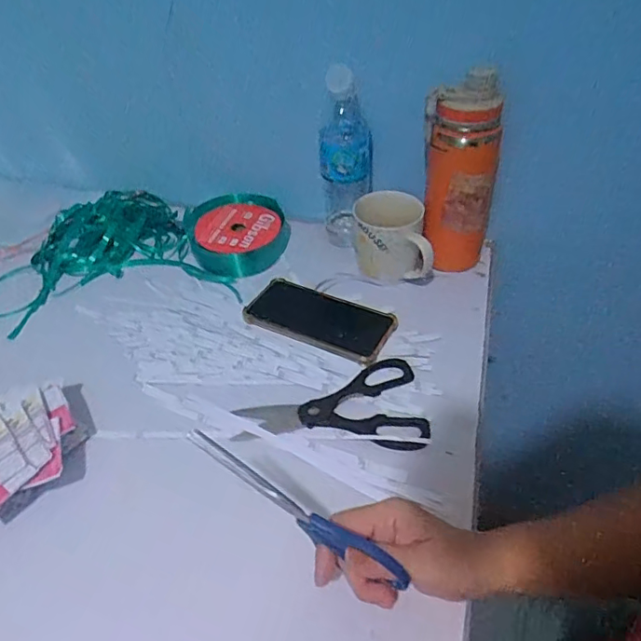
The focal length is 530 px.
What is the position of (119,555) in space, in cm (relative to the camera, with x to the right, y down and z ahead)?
(-17.1, 20.0, 45.3)

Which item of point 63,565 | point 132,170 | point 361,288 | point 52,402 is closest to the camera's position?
point 63,565

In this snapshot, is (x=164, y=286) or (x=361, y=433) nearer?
(x=361, y=433)

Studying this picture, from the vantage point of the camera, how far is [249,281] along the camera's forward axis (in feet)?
2.228

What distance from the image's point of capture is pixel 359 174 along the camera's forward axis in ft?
2.172

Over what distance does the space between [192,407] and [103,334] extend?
166mm

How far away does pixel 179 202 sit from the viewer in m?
0.837

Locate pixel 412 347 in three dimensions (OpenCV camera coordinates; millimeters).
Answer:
(101, 30, 585)

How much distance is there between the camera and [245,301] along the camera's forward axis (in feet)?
2.132

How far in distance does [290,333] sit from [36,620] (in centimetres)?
34.7

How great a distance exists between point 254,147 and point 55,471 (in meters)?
0.460

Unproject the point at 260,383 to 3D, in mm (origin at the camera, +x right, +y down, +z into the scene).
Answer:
(-63, 66, 562)

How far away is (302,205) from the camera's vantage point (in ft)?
2.450

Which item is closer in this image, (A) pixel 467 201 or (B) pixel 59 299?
(A) pixel 467 201

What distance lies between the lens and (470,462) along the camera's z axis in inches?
19.31

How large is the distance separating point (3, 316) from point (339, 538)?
52.9cm

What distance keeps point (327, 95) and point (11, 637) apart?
23.72 inches

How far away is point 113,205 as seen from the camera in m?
0.802

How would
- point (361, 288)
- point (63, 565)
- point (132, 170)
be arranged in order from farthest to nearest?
point (132, 170) → point (361, 288) → point (63, 565)

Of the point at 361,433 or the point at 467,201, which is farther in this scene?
the point at 467,201

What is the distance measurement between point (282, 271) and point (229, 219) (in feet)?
0.372

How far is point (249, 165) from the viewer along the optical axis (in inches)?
28.77

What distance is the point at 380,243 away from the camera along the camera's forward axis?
62.9 cm
